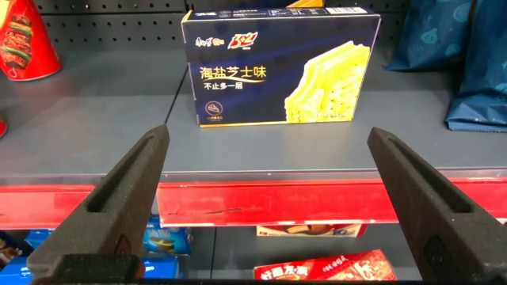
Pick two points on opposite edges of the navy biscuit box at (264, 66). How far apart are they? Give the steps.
Physical size ~ 16.6 cm
Endpoints: (189, 69), (367, 63)
Size in pixels = sqrt((367 - 189)**2 + (69 - 63)**2) = 178 px
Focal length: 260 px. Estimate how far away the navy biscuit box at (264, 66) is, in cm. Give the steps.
Distance = focal length * physical size / size in pixels = 260 * 16.6 / 178 = 24.2 cm
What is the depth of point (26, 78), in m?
0.355
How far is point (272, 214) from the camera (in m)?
0.229
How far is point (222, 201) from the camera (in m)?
0.224
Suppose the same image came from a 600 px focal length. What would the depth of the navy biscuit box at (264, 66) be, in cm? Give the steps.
Distance = focal length * physical size / size in pixels = 600 * 16.6 / 178 = 56.0 cm
